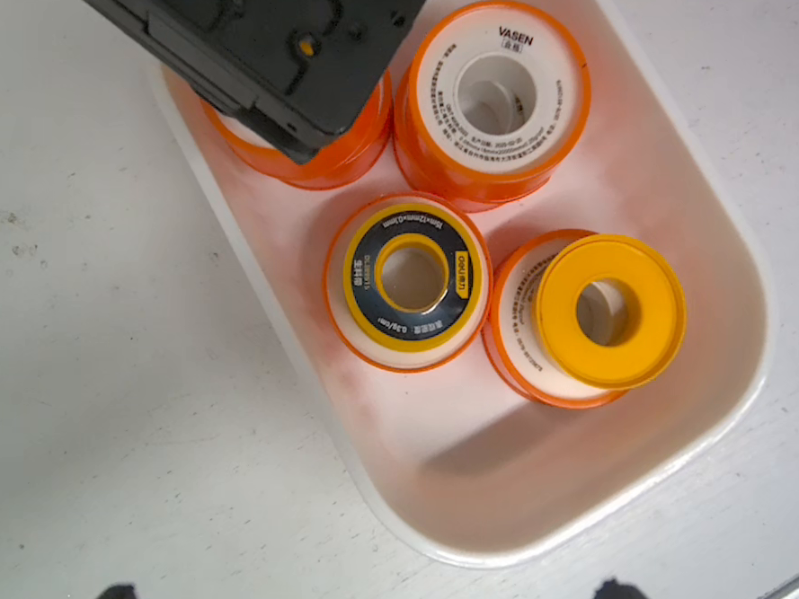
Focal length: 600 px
### If the frame stays fixed, which way must the picture move to put the yellow spool at column 609, row 302 in the centre, left or right?
Left

### If this photo were printed across a two-page spread, which page would the yellow spool at column 609, row 302 be on, left or right?
Right

### If a gradient fades the image to black at its bottom edge, which of the yellow spool at column 609, row 302 or the orange spool at column 496, row 85 would be dimmed more?
The yellow spool

